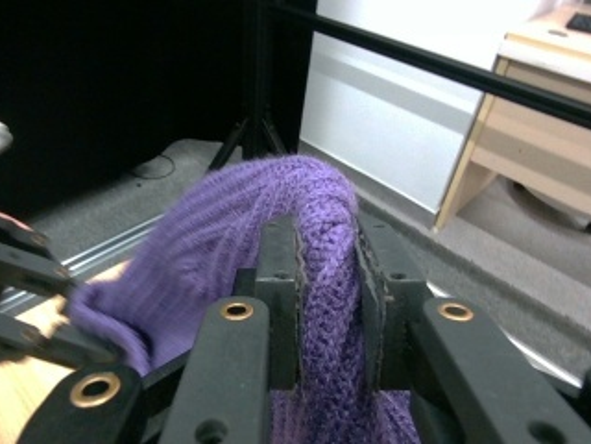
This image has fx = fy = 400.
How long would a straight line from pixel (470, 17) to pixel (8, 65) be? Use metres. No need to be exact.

My estimate is 1.3 m.

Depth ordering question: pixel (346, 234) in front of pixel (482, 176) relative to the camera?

yes

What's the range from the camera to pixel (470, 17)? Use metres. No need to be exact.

Approximately 1.2 m.

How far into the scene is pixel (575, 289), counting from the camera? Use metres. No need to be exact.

Roughly 1.4 m from the viewpoint.

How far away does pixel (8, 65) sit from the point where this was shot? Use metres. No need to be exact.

Roughly 1.1 m from the viewpoint.

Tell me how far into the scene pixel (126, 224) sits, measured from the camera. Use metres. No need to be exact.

Estimated at 1.5 m.

